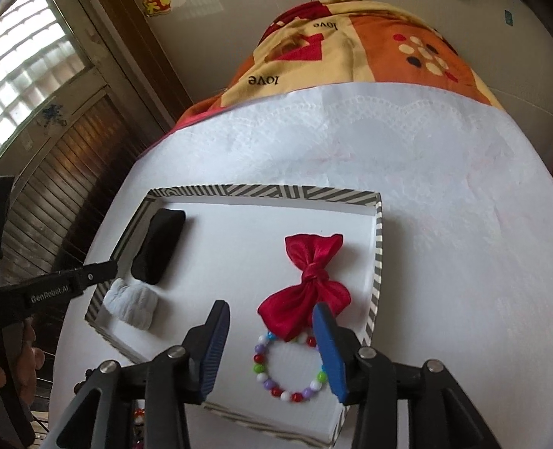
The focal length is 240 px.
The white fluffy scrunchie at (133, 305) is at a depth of 8.4 inches.
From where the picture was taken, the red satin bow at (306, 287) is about 7.9 inches away.
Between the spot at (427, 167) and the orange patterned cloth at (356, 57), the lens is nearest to the spot at (427, 167).
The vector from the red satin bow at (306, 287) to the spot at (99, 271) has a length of 7.5 inches.
